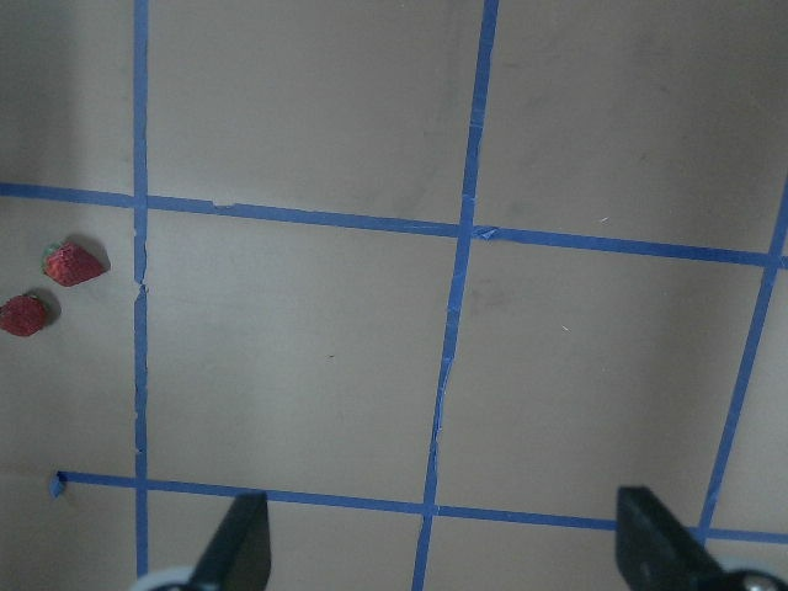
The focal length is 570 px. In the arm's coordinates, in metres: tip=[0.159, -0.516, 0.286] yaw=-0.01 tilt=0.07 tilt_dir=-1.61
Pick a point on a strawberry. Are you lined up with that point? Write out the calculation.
Strawberry: pixel (69, 264)
Going straight down, the gripper lands at: (415, 309)
Offset right in the image ≈ -0.247 m
Offset up in the image ≈ 0.044 m
Image right, in the arm's axes = (cos(yaw), sin(yaw)) = (cos(-0.01), sin(-0.01)) = (1.000, -0.010)
Image up, in the arm's axes = (-sin(yaw), cos(yaw)) = (0.010, 1.000)
Move = offset right × image right + offset up × image up = -0.247 × (1.000, -0.010) + 0.044 × (0.010, 1.000) = (-0.247, 0.046) m
Goal = tip + move = (0.159, -0.516) + (-0.247, 0.046) = (-0.088, -0.470) m
Distance to move = √((-0.247)² + 0.046²) = 0.251 m
Lined up (within 0.02 m)? 0.251 ≥ 0.02, so no
